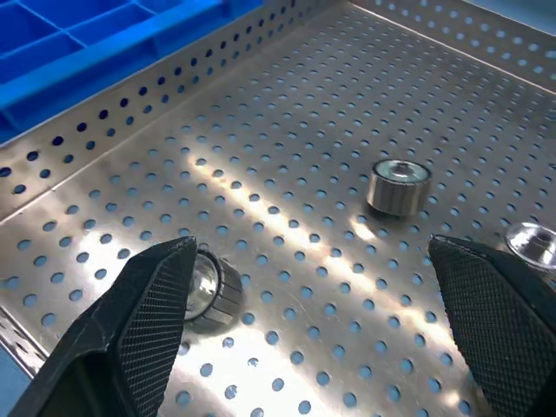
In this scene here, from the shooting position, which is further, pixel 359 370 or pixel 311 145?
pixel 311 145

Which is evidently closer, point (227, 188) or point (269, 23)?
point (227, 188)

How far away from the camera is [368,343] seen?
18.5 cm

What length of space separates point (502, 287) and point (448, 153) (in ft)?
0.760

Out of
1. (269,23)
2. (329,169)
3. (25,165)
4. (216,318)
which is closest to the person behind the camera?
(216,318)

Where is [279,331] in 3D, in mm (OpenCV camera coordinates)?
(4, 68, 187)

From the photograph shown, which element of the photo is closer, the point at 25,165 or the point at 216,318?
the point at 216,318

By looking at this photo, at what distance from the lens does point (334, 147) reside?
0.880 ft

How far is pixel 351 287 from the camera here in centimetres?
20.3

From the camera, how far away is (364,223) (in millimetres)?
230

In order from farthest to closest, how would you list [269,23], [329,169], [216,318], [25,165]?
1. [269,23]
2. [329,169]
3. [25,165]
4. [216,318]

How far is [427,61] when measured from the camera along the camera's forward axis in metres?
0.346

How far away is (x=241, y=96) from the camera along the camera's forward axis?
29.2 cm

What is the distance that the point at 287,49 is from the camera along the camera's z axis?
1.102 ft

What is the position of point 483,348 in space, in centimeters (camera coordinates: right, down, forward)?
(4.7, 3.2, 7.6)

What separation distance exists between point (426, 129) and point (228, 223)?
0.189 meters

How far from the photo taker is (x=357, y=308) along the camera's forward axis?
0.644ft

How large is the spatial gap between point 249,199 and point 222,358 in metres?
0.102

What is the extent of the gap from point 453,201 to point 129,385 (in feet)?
0.804

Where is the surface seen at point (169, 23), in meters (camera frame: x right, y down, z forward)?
(-0.072, -0.129, 0.239)

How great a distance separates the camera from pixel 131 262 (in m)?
0.078

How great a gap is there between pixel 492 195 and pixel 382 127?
3.86 inches

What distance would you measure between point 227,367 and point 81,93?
18.7cm
